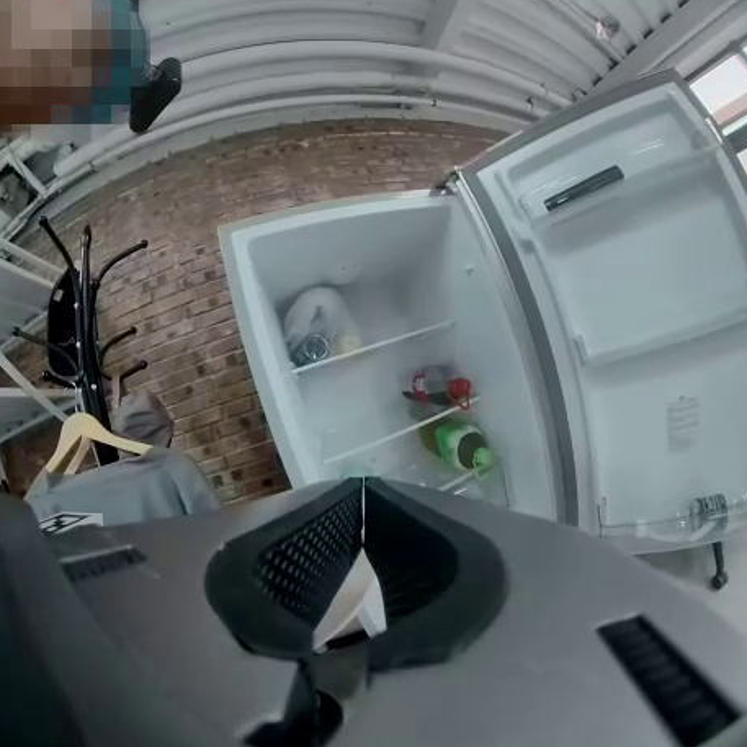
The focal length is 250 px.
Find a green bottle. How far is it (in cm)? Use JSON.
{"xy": [458, 443], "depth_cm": 55.5}
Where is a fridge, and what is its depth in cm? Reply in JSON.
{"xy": [582, 321], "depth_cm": 31.5}
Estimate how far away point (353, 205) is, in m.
0.39
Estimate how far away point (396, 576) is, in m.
0.08
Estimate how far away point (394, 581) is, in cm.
8.3
